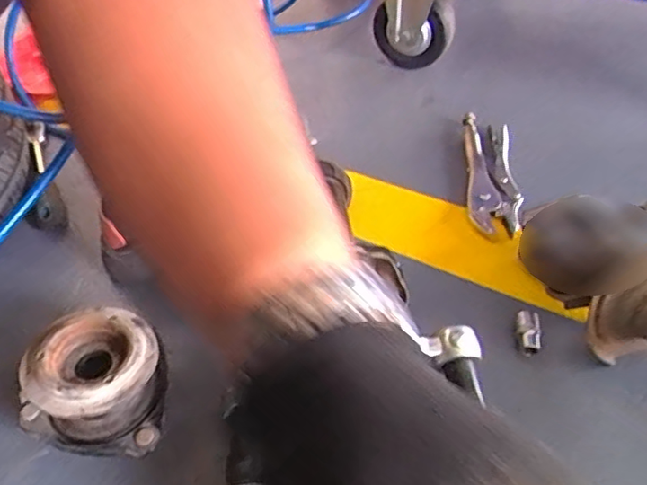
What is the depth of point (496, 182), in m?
0.697
